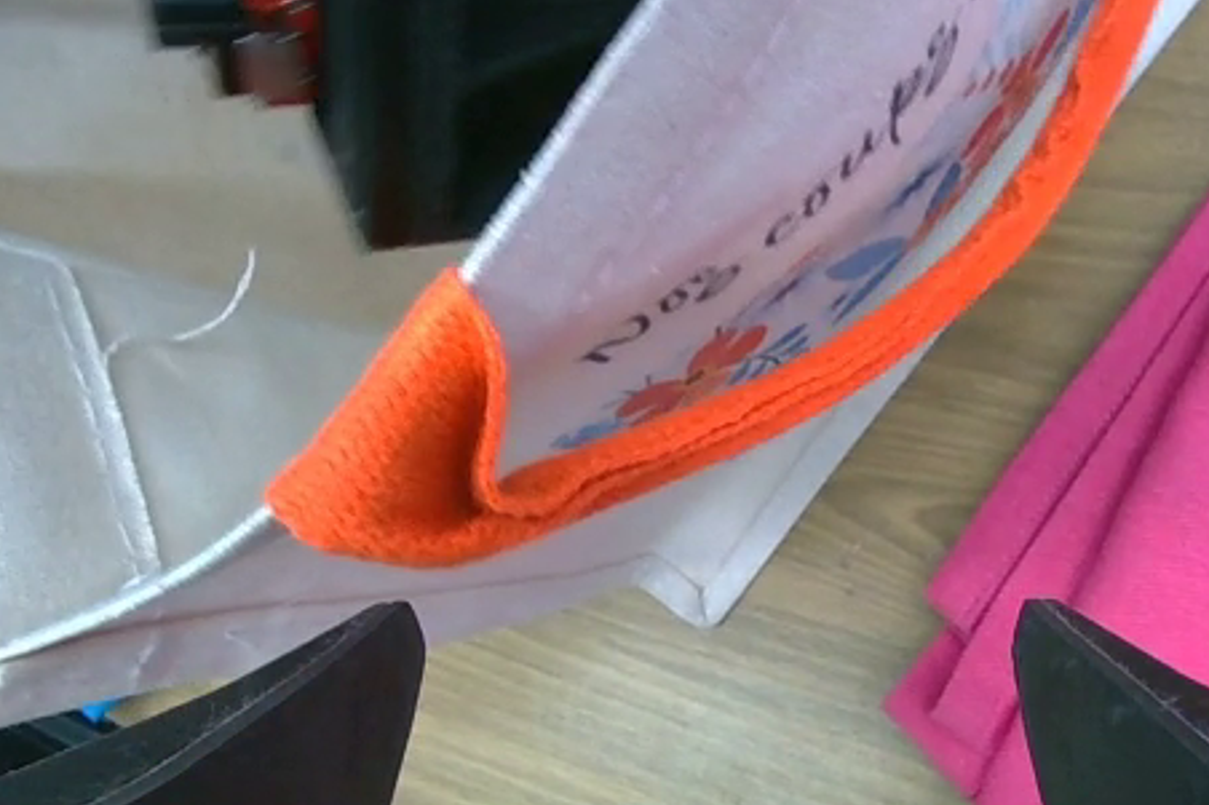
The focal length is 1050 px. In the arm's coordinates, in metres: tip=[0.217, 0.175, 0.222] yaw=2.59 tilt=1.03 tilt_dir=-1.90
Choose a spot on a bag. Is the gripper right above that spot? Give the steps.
Bag: at (862, 86)
Where the gripper would land: (941, 619)
Error right in the image ≈ 0.021 m, ignoring height (the point only appears left of the landing spot because of the viewpoint)
Error up in the image ≈ 0.082 m
Image right, in the arm's axes = (cos(yaw), sin(yaw)) = (cos(2.59), sin(2.59)) = (-0.852, 0.524)
Image up, in the arm's axes = (-sin(yaw), cos(yaw)) = (-0.524, -0.852)
Move = error right × image right + error up × image up = 0.021 × (-0.852, 0.524) + 0.082 × (-0.524, -0.852) = (-0.061, -0.059) m
Goal = tip + move = (0.217, 0.175) + (-0.061, -0.059) = (0.156, 0.116) m
Length of the move = √((-0.061)² + (-0.059)²) = 0.085 m
Lined up (within 0.02 m)? 0.085 ≥ 0.02, so no
